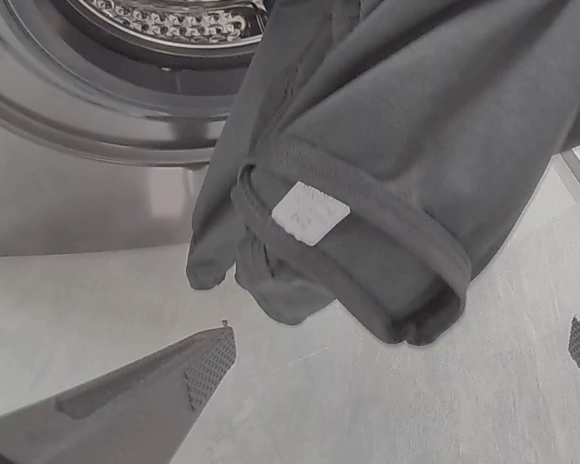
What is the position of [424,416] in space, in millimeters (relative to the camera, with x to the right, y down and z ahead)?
(231, 360, 630)

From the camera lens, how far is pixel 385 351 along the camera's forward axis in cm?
66.6

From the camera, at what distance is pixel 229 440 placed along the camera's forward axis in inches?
19.42

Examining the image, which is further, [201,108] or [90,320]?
[90,320]

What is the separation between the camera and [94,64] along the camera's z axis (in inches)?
9.71

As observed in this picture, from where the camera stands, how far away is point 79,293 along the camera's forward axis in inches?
19.39

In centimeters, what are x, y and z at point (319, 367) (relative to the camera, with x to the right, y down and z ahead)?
(4.1, 22.6, 60.0)

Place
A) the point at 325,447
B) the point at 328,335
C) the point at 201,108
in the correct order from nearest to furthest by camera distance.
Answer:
the point at 201,108, the point at 325,447, the point at 328,335

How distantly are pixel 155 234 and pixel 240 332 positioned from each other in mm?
192

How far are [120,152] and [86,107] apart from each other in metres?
0.063

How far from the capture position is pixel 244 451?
0.492m

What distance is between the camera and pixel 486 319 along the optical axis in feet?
2.739

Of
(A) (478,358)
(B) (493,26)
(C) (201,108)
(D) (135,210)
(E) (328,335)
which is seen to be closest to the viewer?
(B) (493,26)

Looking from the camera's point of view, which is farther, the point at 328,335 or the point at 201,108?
the point at 328,335

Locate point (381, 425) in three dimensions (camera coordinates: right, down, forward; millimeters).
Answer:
(138, 340, 589)

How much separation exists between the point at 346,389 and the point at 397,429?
0.123 metres

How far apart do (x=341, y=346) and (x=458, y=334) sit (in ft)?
1.039

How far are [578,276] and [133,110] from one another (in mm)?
1661

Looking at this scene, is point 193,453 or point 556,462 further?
point 556,462

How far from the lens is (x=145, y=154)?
34.9 centimetres

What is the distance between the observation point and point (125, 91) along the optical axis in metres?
0.276

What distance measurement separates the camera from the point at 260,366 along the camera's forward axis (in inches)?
22.21

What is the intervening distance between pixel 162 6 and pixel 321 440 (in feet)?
2.233
